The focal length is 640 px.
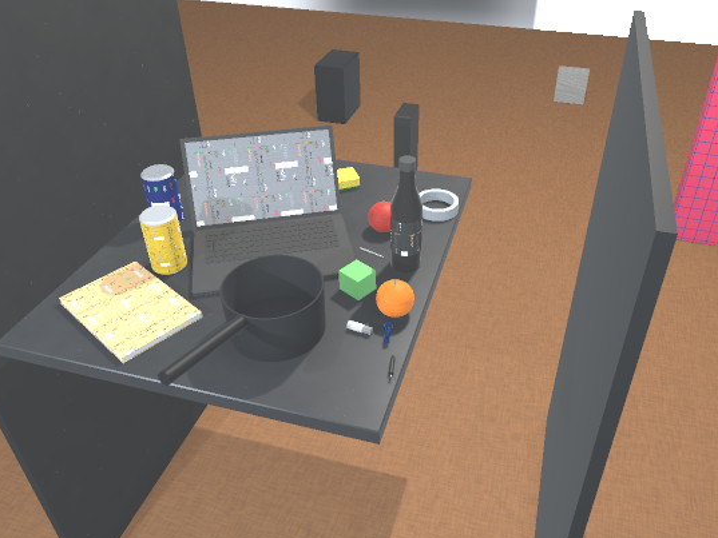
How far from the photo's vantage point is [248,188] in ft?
4.449

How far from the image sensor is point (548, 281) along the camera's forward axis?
247.5 cm

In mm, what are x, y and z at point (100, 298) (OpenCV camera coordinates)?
(-463, 52, 1191)

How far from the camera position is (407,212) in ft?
3.804

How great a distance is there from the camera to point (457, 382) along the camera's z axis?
2.080 m

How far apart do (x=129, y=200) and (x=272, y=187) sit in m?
0.360

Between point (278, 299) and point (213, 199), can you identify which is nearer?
point (278, 299)

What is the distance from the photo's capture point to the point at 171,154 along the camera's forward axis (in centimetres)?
161.1

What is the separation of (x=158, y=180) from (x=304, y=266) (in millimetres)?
399

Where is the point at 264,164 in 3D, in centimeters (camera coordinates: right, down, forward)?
(-19.8, -21.9, 135.2)

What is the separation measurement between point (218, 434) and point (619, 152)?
1417mm

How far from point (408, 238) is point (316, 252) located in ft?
0.656

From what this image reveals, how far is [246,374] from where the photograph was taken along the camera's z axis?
1047 millimetres

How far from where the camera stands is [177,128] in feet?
5.290

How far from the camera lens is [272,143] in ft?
4.415

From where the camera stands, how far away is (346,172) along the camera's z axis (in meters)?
1.506

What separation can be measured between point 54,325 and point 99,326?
0.296 feet

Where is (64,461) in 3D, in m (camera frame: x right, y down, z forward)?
(-0.632, 0.413, 1.446)

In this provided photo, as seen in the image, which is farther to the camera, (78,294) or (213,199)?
(213,199)

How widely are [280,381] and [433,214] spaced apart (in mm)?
535
